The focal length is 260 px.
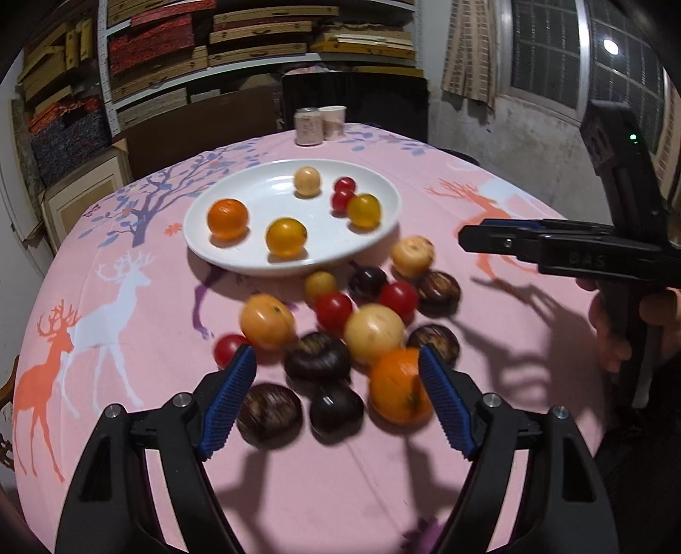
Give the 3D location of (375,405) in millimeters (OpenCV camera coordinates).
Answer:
(22, 71, 138)

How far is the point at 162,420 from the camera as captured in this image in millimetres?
58

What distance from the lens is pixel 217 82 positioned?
0.995 meters

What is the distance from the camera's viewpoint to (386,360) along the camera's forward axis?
0.472ft

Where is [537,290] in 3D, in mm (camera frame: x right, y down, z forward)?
(214, 10, 218)

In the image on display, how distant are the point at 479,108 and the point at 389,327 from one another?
1722 mm

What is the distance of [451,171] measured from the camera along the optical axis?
427 millimetres

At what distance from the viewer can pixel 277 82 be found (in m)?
1.146

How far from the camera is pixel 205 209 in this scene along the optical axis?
301mm

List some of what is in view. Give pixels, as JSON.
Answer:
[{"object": "white plate", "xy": [238, 255]}]

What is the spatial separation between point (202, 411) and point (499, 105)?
176.1cm

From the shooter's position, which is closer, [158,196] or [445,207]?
[445,207]

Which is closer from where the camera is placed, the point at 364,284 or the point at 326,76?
the point at 364,284

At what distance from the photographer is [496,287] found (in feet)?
0.741

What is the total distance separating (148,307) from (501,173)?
1.748 m

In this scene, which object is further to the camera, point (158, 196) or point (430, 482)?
point (158, 196)

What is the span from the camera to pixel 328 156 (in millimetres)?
505

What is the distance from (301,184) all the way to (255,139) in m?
0.438
